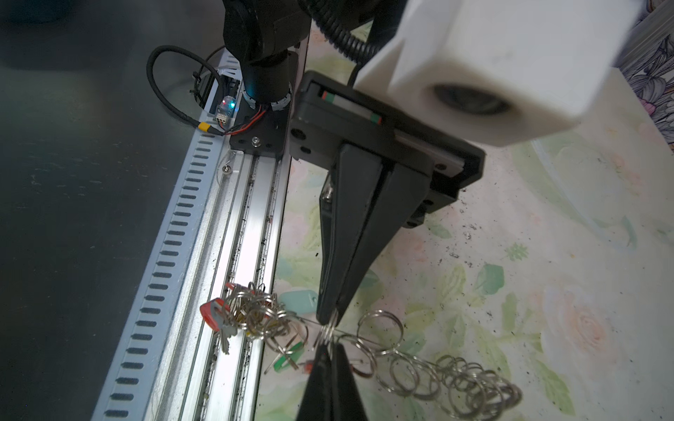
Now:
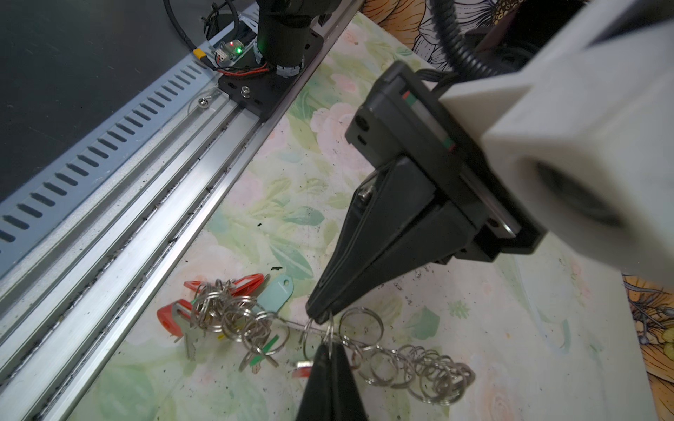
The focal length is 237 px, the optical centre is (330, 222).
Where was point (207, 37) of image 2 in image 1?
[201, 105]
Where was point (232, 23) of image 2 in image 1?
[215, 81]
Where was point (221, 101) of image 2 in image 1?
[239, 160]
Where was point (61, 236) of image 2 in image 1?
[177, 333]
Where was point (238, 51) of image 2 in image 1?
[232, 105]
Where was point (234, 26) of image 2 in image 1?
[218, 84]
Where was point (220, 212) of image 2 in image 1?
[282, 258]
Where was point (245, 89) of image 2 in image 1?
[255, 140]
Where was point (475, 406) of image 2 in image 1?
[563, 332]
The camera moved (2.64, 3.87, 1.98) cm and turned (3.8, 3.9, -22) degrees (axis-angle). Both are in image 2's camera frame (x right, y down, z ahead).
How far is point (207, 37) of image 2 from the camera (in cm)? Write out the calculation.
Match in image 1: (201, 105)
Lens distortion: small, but non-square pixels can throw off triangulation
Depth ≈ 31.6 cm
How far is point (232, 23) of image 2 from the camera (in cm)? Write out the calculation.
Match in image 1: (215, 81)
Lens distortion: small, but non-square pixels can throw off triangulation
Depth ≈ 34.1 cm
